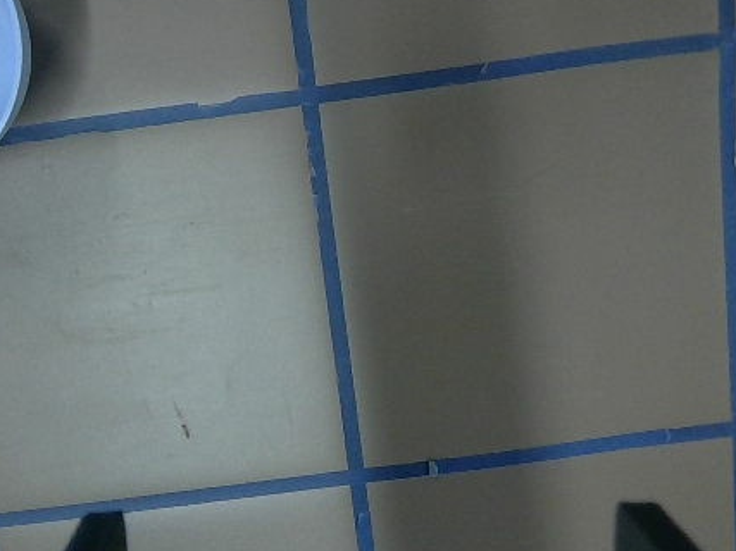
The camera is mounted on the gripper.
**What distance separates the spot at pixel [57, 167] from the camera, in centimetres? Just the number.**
45.0

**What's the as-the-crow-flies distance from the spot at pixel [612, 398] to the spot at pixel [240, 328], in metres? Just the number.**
0.233

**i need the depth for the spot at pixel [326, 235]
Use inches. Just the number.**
18.6

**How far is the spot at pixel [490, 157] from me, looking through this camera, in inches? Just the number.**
18.4

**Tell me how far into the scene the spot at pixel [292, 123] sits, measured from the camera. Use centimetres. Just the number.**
45.5

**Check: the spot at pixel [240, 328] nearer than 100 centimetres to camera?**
yep

